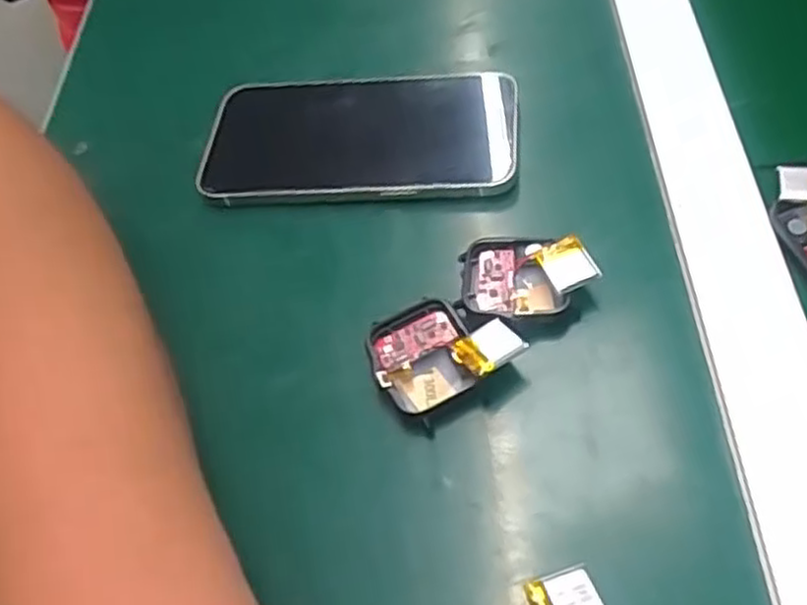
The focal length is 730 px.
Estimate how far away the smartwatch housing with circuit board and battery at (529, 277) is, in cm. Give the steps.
Edges: (461, 277), (601, 273)
Actual size parallel to the image plane ≈ 5.5 cm
Apparent size = √((601 - 461)² + (277 - 273)²) = 140 px
Depth = focal length × actual size / apparent size = 730 × 5.5 / 140 = 28.7 cm
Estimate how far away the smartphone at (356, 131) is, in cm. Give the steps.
Edges: (205, 145), (518, 135)
Actual size parallel to the image plane ≈ 14.7 cm
Apparent size = √((518 - 205)² + (145 - 135)²) = 313 px
Depth = focal length × actual size / apparent size = 730 × 14.7 / 313 = 34.3 cm
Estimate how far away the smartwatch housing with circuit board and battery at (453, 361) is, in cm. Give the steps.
Edges: (382, 390), (500, 319)
Actual size parallel to the image plane ≈ 5.2 cm
Apparent size = √((500 - 382)² + (390 - 319)²) = 138 px
Depth = focal length × actual size / apparent size = 730 × 5.2 / 138 = 27.5 cm
